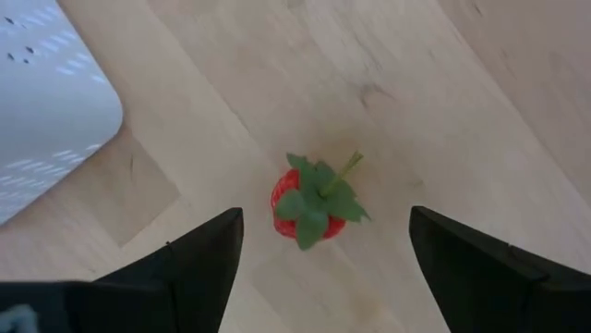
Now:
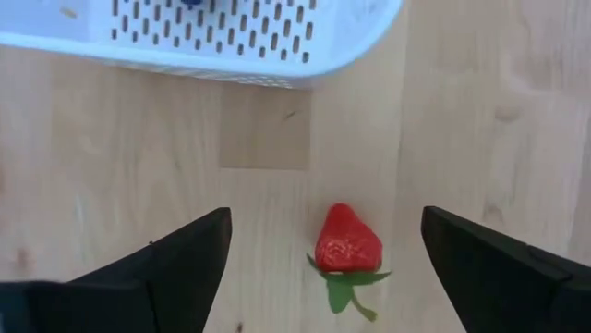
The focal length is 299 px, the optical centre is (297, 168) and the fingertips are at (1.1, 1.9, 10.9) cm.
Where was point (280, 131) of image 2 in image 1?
[136, 181]
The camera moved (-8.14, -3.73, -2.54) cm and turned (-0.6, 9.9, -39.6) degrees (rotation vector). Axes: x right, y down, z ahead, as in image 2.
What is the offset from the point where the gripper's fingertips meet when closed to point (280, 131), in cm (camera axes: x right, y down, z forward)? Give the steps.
Same point in image 1: (136, 181)
Lens distortion: small
Corrected for the turn = (136, 181) rotated by (0.6, -9.9, 39.6) degrees = (100, 43)
Parallax in x = 100 − 280 = -180 px
Pixels from centre = 100 − 297 = -197 px
Depth = (focal length × move right − pixels from centre × move ahead) ÷ parallax = (299 × (-8.14) − (-197) × (-2.54)) ÷ (-180) = (-2433.86 − 500.38) ÷ (-180) = -2934.24 ÷ (-180) = 16.3 cm
Right of the camera = (x − centre x) × depth ÷ focal length = (280 − 297) × 16.3 ÷ 299 = -0.9 cm
Down from the camera = (y − centre y) × depth ÷ focal length = (131 − 168) × 16.3 ÷ 299 = -2.0 cm
From the fingertips = (right, down, depth) − fingertips = (-0.9, -2.0, 16.3) − (1.1, 1.9, 10.9) = (-2.0, -3.9, 5.4) cm
Between the fingers? no
